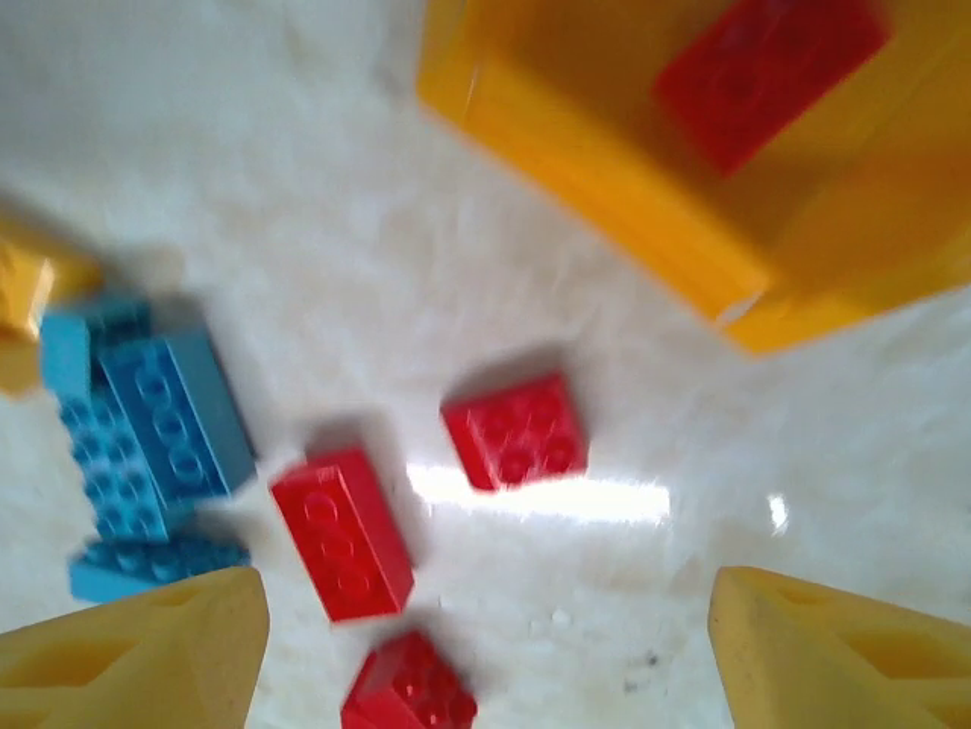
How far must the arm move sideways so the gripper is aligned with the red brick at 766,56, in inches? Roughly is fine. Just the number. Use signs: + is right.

3

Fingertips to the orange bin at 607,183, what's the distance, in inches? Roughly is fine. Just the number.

4

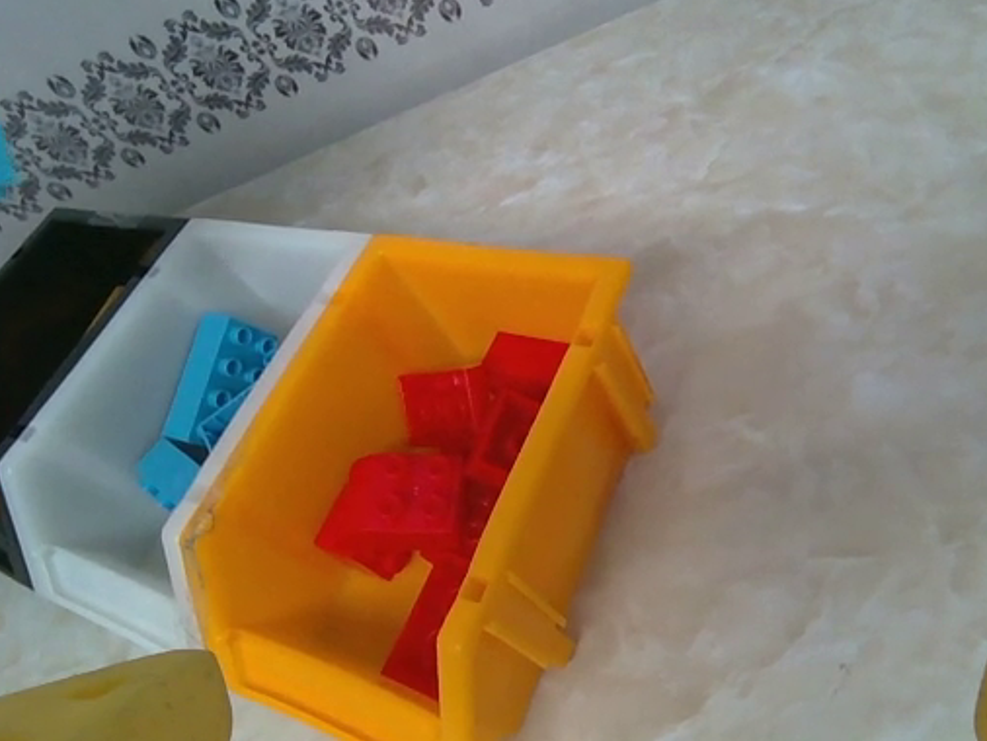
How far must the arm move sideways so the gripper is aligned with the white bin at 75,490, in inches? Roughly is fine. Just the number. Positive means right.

-9

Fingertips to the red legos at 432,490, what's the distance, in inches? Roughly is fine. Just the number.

8

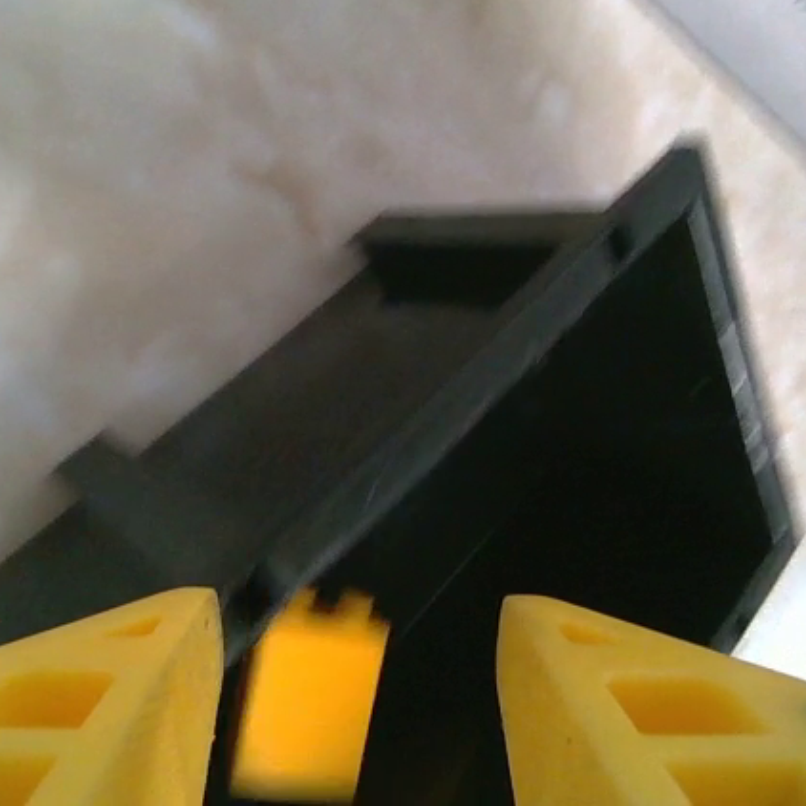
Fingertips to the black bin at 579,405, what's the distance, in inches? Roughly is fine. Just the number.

6

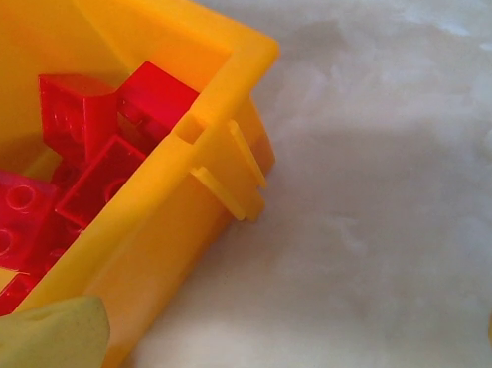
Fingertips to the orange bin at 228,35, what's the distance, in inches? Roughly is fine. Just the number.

3

